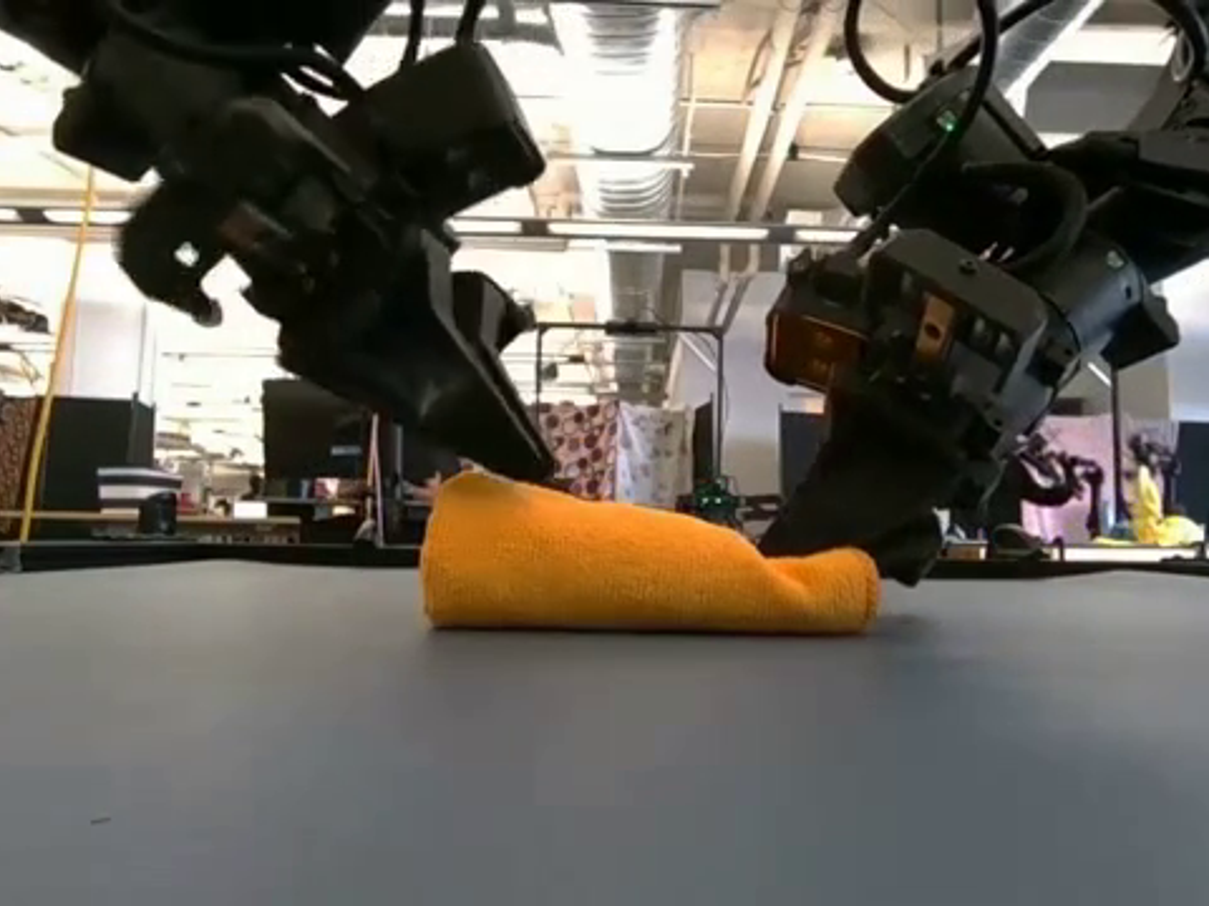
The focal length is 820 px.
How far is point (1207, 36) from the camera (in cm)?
35.8
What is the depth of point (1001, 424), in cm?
29.6
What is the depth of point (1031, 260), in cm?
33.5
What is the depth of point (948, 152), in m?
0.33
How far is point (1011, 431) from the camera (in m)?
0.31
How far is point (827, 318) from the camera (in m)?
0.33
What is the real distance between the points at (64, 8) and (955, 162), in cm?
33.6
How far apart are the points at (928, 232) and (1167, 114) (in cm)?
17.0
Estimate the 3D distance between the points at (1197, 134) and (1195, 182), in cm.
2.0
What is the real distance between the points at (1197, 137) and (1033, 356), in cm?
16.7
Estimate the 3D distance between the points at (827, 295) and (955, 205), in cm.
6.6
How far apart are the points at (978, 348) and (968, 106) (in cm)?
12.5
